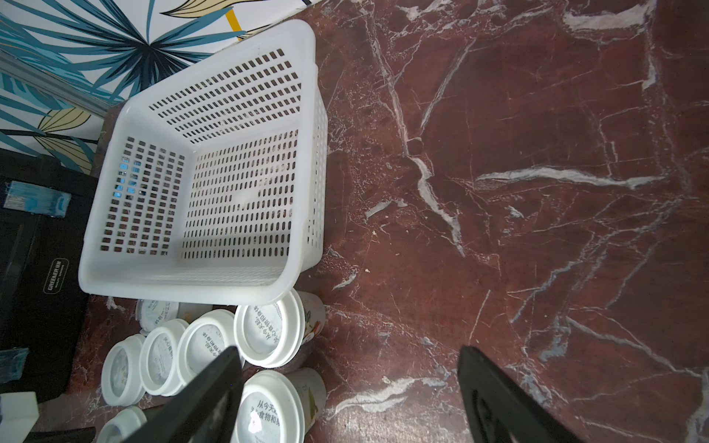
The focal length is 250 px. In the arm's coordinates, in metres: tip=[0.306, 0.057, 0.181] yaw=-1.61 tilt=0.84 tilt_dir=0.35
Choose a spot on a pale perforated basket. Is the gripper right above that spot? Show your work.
Pale perforated basket: pixel (184, 285)
Going straight down, the gripper lands at: (417, 323)
Gap right in the picture ≈ -0.205 m
Gap up in the picture ≈ 0.032 m
Picture right, in the arm's axes = (cos(yaw), sin(yaw)) = (cos(-1.61), sin(-1.61)) = (-0.039, -0.999)
Picture up, in the arm's axes = (-sin(yaw), cos(yaw)) = (0.999, -0.039)
Move = gap right · picture right + gap up · picture up = -0.205 · (-0.039, -0.999) + 0.032 · (0.999, -0.039) = (0.040, 0.204) m
Target = tip + move = (0.306, 0.057) + (0.040, 0.204) = (0.346, 0.261) m
Length of the move = √(0.040² + 0.204²) = 0.208 m
Lined up (within 0.02 m)? 0.208 ≥ 0.02, so no
